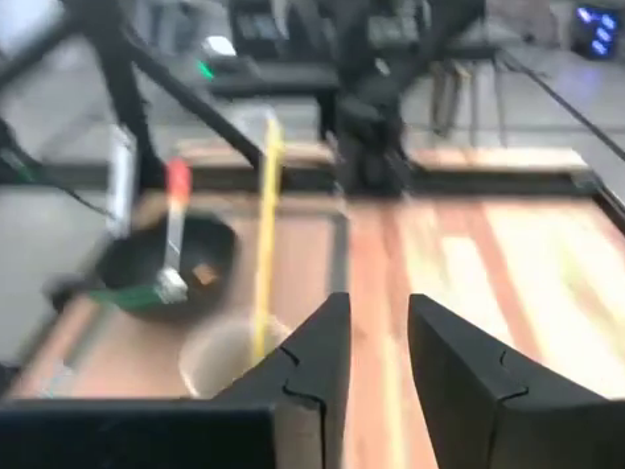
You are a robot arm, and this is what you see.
Q: Estimate the distance between the camera and the spot at pixel (357, 356).
A: 449 millimetres
Q: quick check: the spot at pixel (492, 402) or the spot at pixel (522, 130) closer to cam?
A: the spot at pixel (492, 402)
Q: Estimate the distance between the camera and the spot at pixel (613, 123).
A: 2806 millimetres
Q: What's the distance to the spot at pixel (151, 448) from the camera position?
A: 37 millimetres
Q: depth from camera for the spot at pixel (468, 270)
A: 546 millimetres
Q: Let me know the depth of the spot at pixel (574, 202).
A: 662 millimetres
Q: Could you tell me how far apart the spot at pixel (357, 356) and the spot at pixel (492, 402) really are?
A: 404 millimetres
Q: how far apart the spot at pixel (574, 202) and the spot at pixel (468, 270)
A: 266 millimetres
